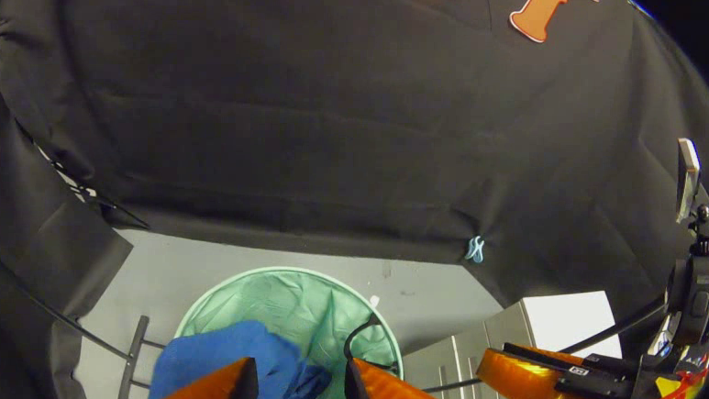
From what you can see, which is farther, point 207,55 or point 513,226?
point 513,226

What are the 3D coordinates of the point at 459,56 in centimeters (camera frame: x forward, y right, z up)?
(53.5, 23.7, 35.4)

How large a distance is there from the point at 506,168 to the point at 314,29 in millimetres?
610

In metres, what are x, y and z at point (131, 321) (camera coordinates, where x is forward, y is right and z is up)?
(0.540, -0.581, -0.350)

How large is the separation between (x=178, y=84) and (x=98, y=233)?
19.71 inches

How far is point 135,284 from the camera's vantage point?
0.623 m

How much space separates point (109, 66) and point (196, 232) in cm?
61.3

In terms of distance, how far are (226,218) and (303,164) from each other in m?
0.307

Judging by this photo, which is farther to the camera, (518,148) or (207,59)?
(518,148)

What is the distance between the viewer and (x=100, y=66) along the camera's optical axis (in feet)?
1.200

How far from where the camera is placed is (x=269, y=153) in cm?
65.6

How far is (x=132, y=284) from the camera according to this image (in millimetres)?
619

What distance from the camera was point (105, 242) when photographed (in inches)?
23.10

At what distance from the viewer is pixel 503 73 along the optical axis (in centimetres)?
54.1

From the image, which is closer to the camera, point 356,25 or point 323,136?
point 356,25

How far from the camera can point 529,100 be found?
56.6cm

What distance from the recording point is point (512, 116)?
617mm
